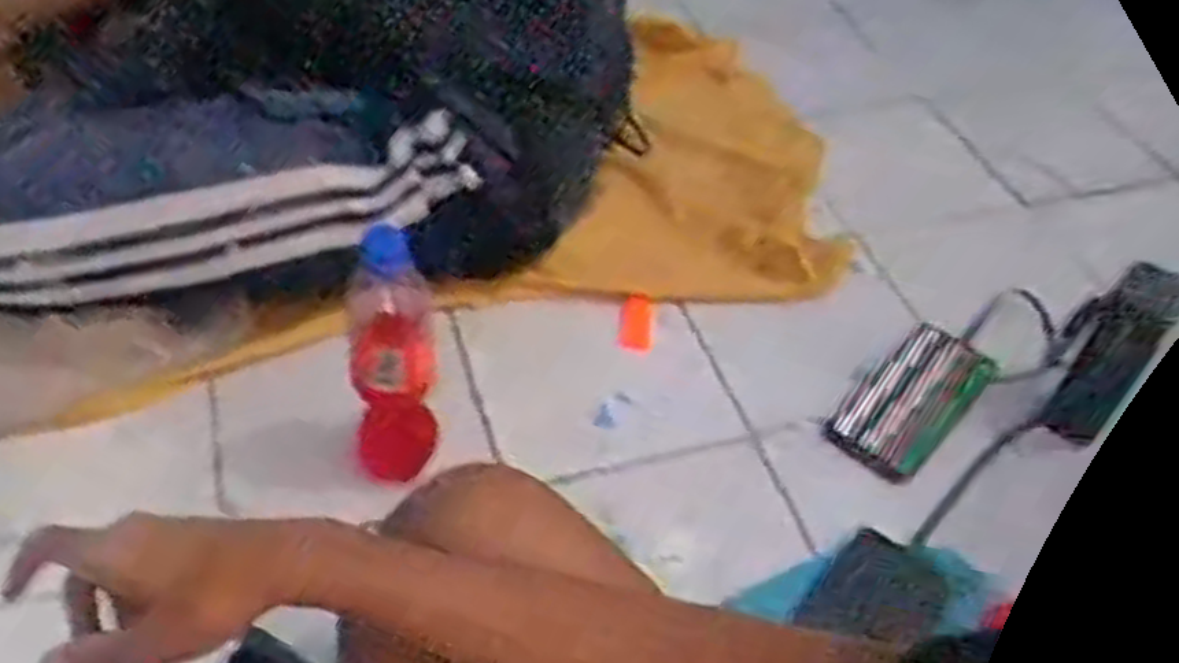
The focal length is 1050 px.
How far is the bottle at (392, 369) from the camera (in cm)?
71.0
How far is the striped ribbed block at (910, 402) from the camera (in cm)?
89.1
